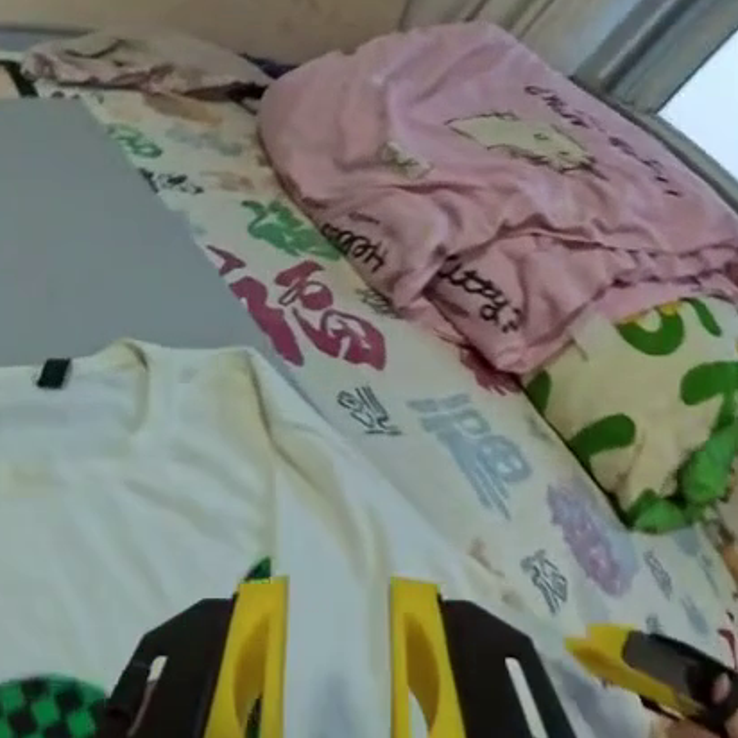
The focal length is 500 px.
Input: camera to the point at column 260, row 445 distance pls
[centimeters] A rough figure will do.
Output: approximately 43 centimeters
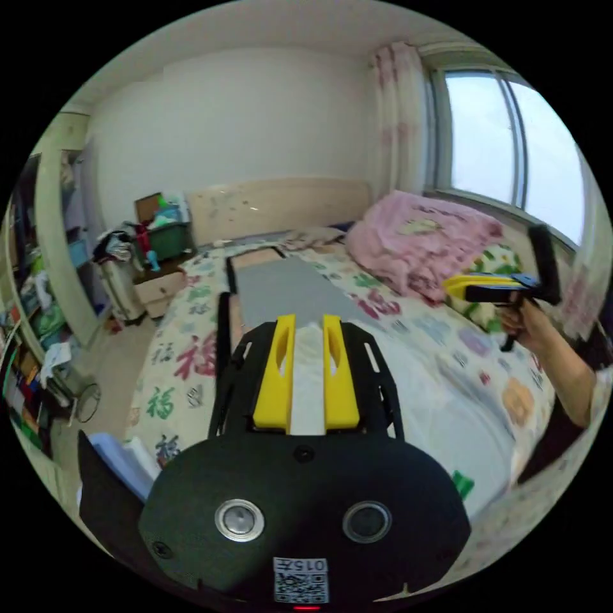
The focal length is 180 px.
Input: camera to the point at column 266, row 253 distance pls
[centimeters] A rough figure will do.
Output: approximately 146 centimeters
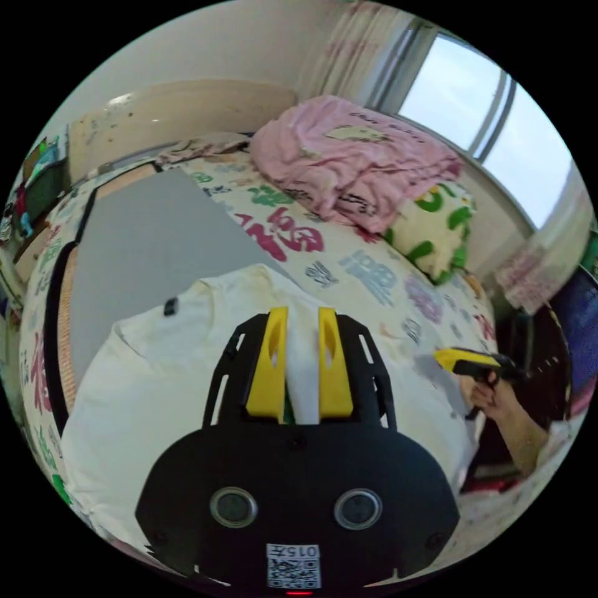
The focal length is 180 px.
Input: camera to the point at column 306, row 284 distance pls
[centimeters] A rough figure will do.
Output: approximately 39 centimeters
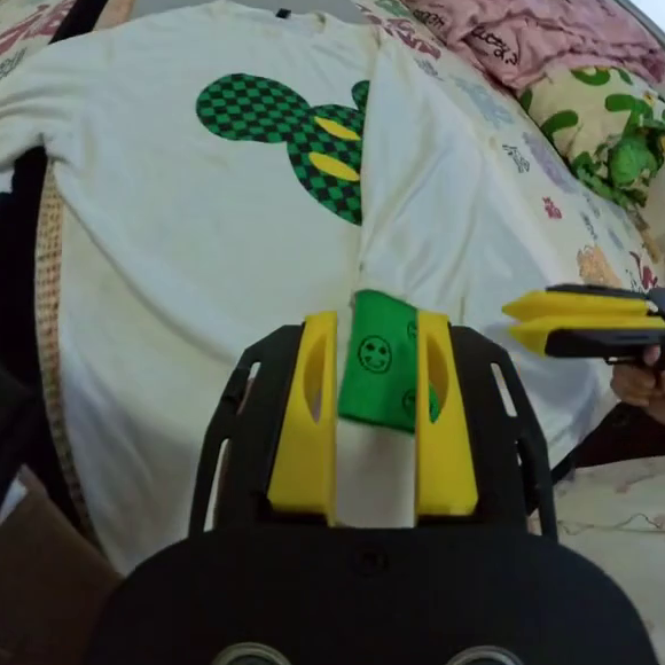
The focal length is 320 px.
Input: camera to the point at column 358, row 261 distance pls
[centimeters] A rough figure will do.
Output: approximately 30 centimeters
